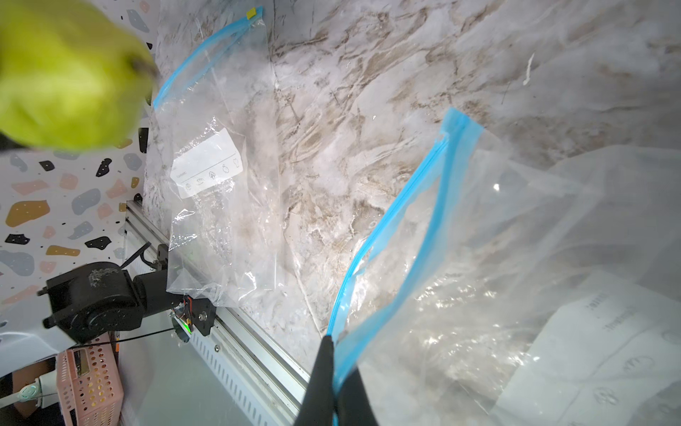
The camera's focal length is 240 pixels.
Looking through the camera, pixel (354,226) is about 23.1 cm away.
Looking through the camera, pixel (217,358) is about 37.0 cm away.
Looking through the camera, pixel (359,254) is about 22.2 cm away.
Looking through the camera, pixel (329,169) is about 24.5 cm away.
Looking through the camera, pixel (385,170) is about 21.2 cm away.
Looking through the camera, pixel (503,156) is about 16.4 cm away.
